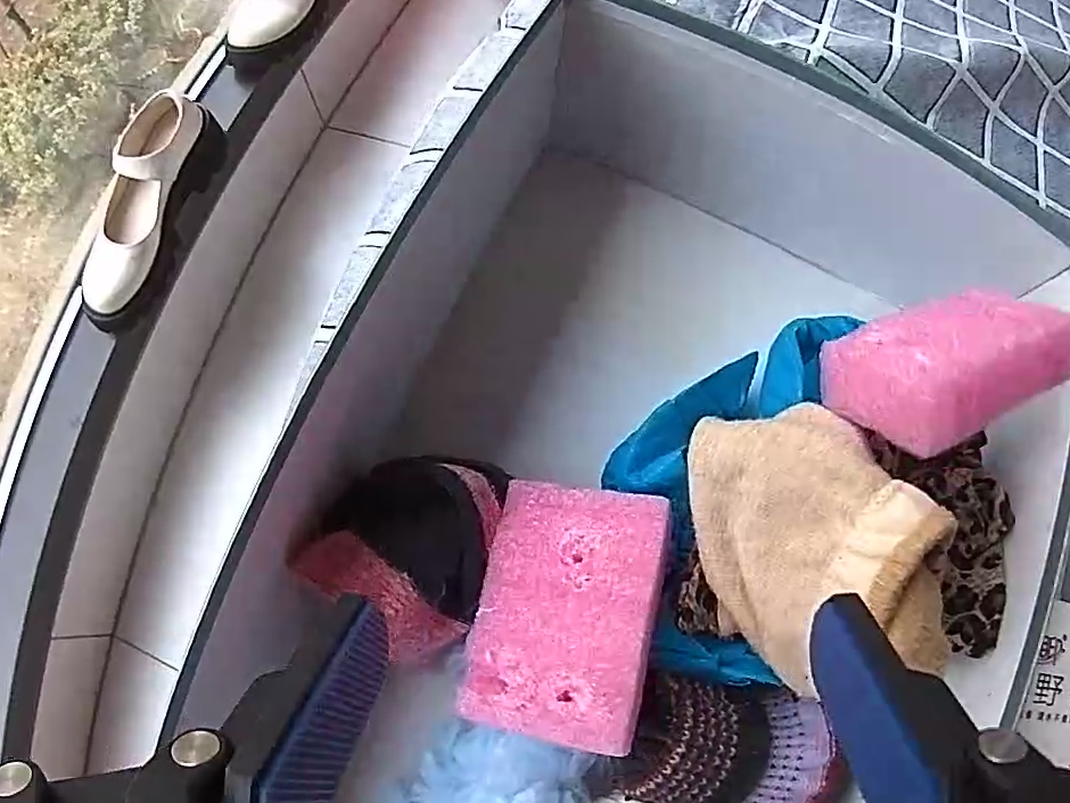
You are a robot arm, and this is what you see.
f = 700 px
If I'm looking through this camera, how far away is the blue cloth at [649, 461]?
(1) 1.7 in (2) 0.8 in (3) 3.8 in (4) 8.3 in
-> 4
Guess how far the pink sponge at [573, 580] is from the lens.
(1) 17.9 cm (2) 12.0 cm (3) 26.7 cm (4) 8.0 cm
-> 1
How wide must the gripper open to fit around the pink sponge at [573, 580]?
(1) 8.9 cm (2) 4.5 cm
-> 2
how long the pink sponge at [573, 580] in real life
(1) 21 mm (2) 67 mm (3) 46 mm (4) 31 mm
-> 2
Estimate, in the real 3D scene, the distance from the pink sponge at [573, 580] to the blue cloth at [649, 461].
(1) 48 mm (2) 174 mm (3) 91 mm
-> 1
